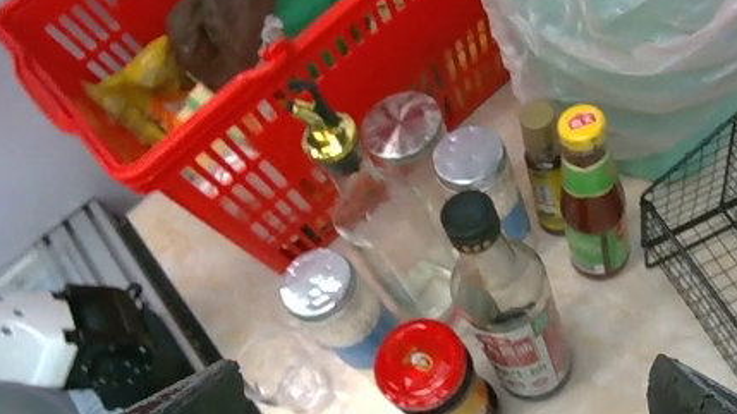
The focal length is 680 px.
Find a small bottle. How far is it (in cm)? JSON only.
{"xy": [502, 292], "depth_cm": 42.6}
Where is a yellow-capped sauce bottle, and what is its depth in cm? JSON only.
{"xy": [593, 198], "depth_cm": 50.4}
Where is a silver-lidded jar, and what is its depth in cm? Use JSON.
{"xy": [325, 294], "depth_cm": 49.4}
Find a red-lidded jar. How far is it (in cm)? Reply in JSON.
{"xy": [425, 375], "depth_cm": 46.0}
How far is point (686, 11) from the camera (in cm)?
41.3
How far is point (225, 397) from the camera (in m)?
0.135
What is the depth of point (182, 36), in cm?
64.4
